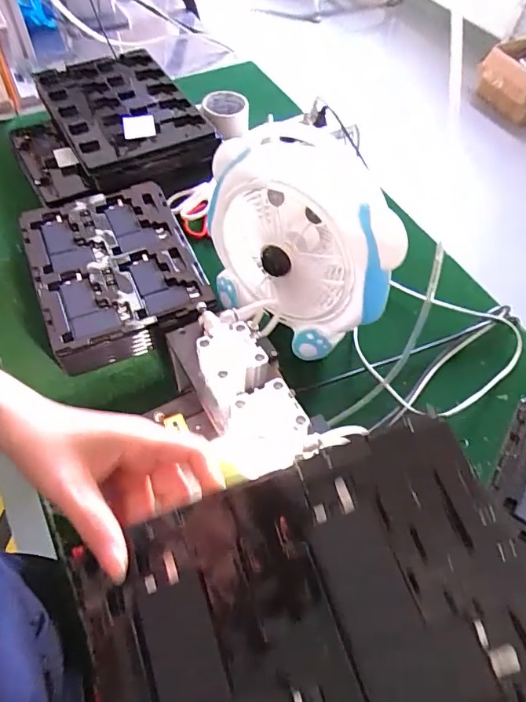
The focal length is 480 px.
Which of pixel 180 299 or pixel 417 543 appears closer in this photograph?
pixel 417 543

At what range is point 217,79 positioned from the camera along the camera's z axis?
3.481 ft

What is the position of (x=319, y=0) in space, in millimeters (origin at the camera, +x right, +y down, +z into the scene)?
(283, -1744, 2379)

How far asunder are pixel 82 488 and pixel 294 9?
9.096 ft

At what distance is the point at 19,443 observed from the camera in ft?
0.913

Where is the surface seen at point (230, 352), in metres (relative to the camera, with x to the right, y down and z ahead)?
(-0.027, 0.002, 0.400)

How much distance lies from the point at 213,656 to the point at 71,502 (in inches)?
4.28

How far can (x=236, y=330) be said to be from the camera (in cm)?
40.9

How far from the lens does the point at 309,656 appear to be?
23.8cm

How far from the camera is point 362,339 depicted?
2.507ft

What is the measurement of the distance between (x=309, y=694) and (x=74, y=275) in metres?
0.589

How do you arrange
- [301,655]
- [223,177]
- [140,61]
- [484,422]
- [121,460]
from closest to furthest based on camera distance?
[301,655]
[121,460]
[223,177]
[484,422]
[140,61]

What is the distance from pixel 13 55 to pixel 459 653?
1329 millimetres

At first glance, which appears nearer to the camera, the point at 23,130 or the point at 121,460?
the point at 121,460

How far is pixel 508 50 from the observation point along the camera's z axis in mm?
2130

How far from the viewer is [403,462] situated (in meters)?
0.254

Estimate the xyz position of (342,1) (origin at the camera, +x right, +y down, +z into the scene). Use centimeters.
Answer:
(39.5, -173.3, 236.9)

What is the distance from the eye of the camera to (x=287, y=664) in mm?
237

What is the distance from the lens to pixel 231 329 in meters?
0.410

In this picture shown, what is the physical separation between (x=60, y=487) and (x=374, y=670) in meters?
0.185

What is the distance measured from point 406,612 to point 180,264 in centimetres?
56.4

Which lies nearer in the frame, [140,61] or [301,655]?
[301,655]

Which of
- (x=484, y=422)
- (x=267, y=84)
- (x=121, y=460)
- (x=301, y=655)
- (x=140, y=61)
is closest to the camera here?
(x=301, y=655)
